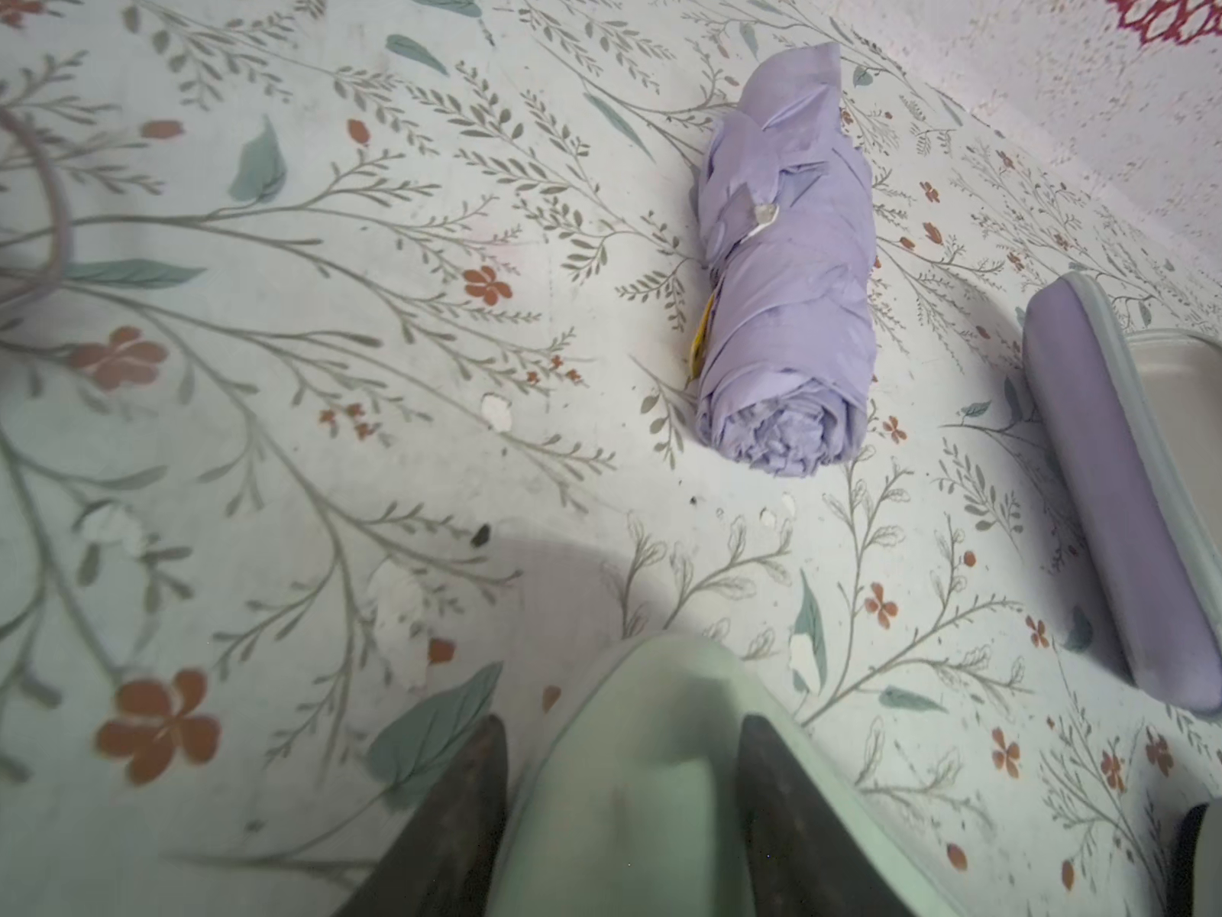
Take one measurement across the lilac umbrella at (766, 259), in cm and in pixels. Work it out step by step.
Actual span: about 5.5 cm
Edges: (706, 259), (874, 259)
Apparent span = 874 - 706 = 168 px
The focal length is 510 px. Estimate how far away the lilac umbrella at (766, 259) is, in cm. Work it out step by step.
Distance from the camera = focal length * actual span / apparent span = 510 * 5.5 / 168 = 16.7 cm
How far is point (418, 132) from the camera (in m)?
0.17
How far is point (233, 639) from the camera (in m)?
0.10
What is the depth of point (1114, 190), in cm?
47.3
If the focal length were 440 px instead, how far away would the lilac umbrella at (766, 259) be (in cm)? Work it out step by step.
Distance from the camera = focal length * actual span / apparent span = 440 * 5.5 / 168 = 14.4 cm
